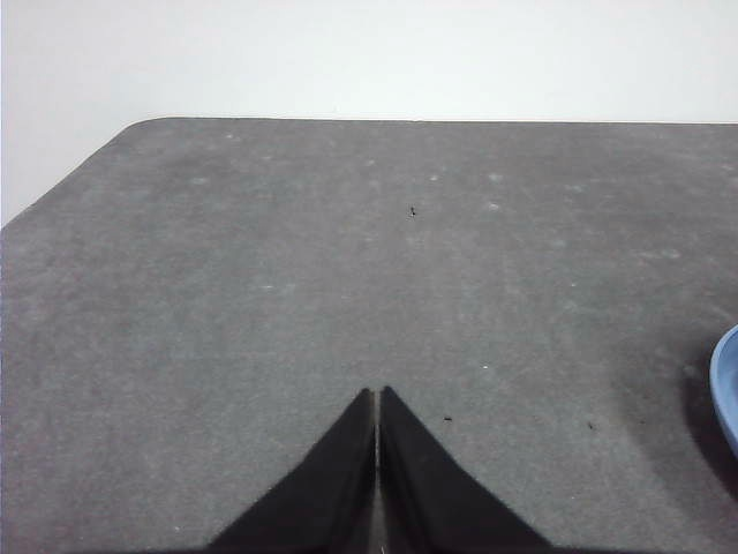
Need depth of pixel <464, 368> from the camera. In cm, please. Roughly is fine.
31
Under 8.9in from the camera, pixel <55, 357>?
no
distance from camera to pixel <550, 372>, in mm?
306
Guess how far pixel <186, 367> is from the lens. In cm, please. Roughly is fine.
30
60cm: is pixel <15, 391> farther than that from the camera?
no
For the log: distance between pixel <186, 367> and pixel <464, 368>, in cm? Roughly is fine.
16
